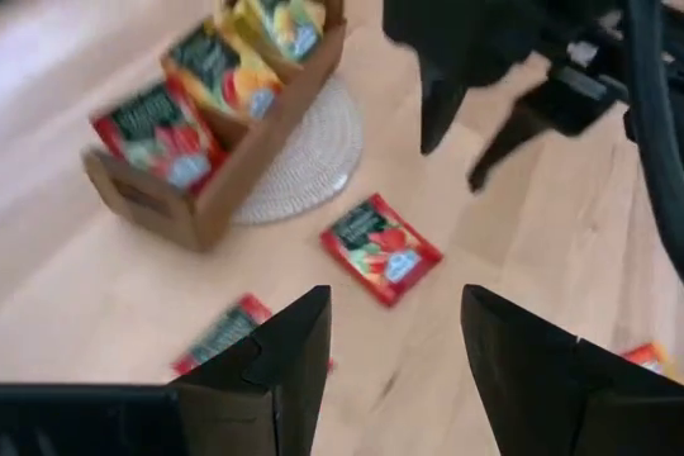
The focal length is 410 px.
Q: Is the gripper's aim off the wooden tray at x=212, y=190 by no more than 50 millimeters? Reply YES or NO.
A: NO
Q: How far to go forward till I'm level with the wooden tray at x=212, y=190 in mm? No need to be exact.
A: Around 152 millimeters
